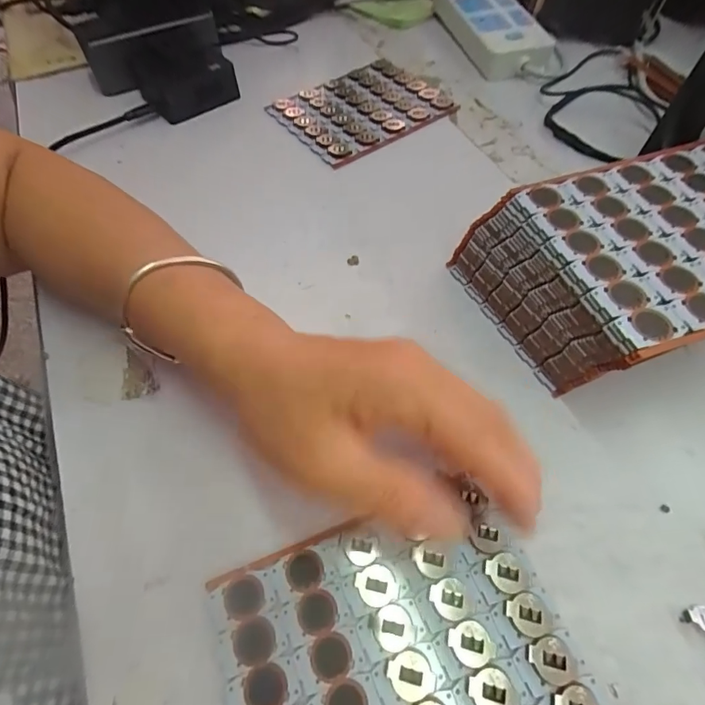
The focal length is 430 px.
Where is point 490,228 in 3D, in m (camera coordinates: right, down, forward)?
(0.083, -0.075, 0.261)

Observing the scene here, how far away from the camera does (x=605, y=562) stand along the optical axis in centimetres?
22.0

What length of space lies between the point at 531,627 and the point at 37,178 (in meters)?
0.331

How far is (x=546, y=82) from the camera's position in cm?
42.5

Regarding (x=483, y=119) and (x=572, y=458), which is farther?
(x=483, y=119)

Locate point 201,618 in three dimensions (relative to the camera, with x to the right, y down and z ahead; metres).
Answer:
(-0.071, 0.123, 0.204)

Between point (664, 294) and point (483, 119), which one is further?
point (483, 119)

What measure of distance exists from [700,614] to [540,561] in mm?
72

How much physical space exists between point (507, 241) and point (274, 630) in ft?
0.774

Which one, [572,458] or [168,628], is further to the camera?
[572,458]

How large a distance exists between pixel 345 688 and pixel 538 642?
0.286 ft

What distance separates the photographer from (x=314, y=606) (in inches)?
8.15

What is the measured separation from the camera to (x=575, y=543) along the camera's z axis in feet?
0.734

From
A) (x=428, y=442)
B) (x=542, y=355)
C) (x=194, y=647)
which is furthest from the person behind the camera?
(x=542, y=355)

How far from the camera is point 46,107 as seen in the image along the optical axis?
0.431 m

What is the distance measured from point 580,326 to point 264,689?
225mm

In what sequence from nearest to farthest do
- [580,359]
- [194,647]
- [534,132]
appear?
[194,647]
[580,359]
[534,132]

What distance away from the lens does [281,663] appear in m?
0.196

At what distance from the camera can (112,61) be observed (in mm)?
383

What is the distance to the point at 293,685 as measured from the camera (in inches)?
7.58

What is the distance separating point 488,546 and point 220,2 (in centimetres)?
55.4

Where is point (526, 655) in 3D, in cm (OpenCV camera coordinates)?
(7.7, 13.4, 19.9)

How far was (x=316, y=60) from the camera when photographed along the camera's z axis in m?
0.498
